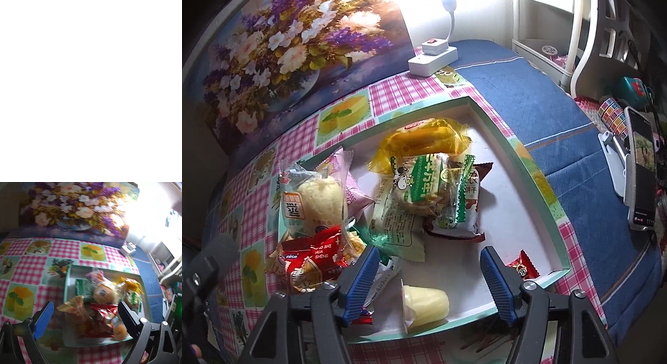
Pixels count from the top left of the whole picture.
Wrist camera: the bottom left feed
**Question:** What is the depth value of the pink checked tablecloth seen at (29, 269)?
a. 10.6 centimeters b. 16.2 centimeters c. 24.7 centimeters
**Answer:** c

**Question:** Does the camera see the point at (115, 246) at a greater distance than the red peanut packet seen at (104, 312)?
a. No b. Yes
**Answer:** b

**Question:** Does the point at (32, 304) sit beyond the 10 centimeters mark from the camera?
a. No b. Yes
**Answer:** b

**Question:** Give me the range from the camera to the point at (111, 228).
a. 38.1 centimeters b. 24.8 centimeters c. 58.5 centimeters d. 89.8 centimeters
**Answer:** a

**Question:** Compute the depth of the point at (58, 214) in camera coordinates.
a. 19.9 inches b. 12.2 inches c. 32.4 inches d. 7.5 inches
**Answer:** b

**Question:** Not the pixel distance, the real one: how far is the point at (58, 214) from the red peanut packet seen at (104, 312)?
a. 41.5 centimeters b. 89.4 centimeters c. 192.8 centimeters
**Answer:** a

